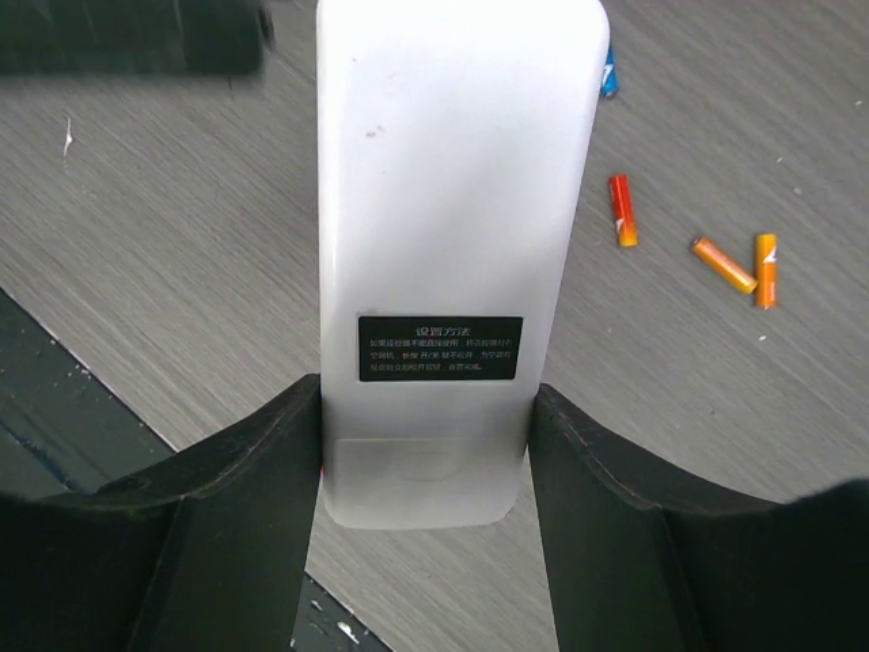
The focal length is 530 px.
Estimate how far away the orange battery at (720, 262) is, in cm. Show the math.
Real span ≈ 4.4 cm
Edge pixels: (694, 240), (753, 289)
Apparent span = √((753 - 694)² + (289 - 240)²) = 77 px
Distance from the camera = focal length × real span / apparent span = 530 × 4.4 / 77 = 30.3 cm
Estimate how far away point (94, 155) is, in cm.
33.1
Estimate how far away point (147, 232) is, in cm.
32.9
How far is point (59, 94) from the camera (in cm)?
33.2
